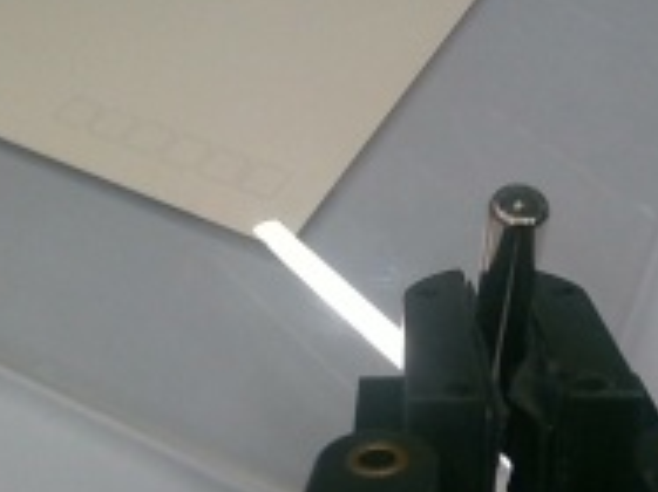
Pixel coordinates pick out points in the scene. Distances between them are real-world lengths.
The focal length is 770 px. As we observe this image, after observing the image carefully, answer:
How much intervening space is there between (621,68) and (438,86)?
4.9 centimetres

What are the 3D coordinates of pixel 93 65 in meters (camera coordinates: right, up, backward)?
(-0.058, 0.045, -0.204)

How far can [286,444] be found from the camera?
0.13 metres

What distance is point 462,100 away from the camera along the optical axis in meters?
0.19

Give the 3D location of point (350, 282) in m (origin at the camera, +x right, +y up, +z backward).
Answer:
(0.005, -0.008, -0.156)

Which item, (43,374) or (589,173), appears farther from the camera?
(589,173)

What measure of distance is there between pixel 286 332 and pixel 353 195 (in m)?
0.04

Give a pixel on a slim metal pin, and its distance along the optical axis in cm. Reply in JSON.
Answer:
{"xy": [515, 240], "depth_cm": 8.4}

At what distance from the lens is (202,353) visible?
14.7 cm

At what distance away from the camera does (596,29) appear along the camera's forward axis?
0.673ft

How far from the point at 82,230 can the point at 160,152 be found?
2.6cm

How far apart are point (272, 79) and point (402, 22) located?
0.04 metres

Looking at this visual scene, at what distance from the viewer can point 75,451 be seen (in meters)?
0.14

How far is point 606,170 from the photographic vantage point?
172mm

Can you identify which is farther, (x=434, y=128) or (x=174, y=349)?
(x=434, y=128)

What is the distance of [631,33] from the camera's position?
0.667 ft

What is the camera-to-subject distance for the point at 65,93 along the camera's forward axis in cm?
19.7
